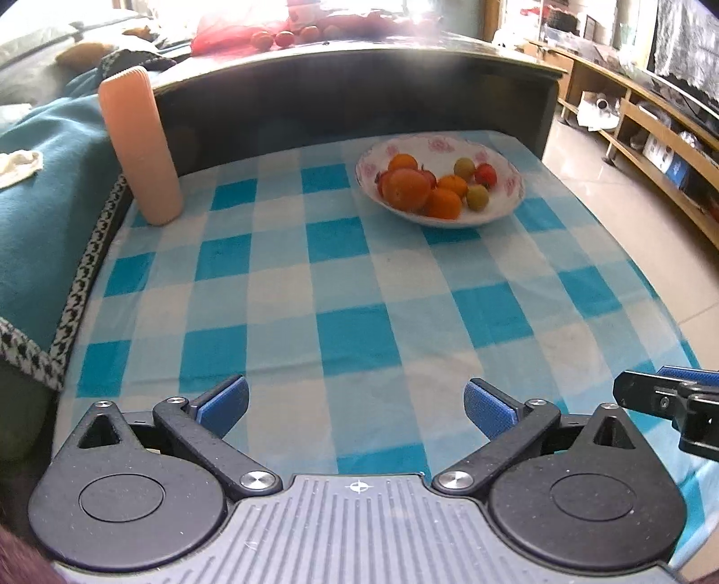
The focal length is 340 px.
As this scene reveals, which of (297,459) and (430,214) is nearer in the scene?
(297,459)

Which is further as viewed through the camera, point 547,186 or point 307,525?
point 547,186

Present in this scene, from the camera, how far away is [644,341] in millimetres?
227

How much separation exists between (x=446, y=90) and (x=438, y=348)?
0.365 meters

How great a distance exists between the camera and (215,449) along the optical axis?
71 mm

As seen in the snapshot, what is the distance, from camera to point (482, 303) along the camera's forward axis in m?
0.266

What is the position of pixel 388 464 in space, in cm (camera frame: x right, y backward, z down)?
(1.9, -19.3, 10.0)

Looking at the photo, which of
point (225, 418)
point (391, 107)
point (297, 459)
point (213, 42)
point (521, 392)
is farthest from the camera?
point (213, 42)

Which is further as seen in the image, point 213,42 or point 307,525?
point 213,42

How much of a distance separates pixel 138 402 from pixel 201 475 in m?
0.211

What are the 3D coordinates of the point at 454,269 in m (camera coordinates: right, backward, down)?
(0.086, -0.291, -0.030)

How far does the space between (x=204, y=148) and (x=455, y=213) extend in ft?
1.133

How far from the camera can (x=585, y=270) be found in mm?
283

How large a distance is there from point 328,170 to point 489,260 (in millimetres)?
232

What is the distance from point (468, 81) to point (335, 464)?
481 mm

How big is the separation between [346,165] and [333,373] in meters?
0.285

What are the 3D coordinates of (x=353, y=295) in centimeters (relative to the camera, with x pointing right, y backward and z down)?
(-0.4, -27.7, -0.7)

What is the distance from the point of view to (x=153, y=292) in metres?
0.284

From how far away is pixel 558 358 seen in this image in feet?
0.752

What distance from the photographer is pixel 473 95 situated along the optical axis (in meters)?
0.396

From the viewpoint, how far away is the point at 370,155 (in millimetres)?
364

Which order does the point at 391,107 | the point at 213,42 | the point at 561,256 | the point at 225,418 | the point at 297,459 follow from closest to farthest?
the point at 225,418
the point at 297,459
the point at 561,256
the point at 391,107
the point at 213,42

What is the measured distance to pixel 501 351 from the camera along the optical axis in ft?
0.779
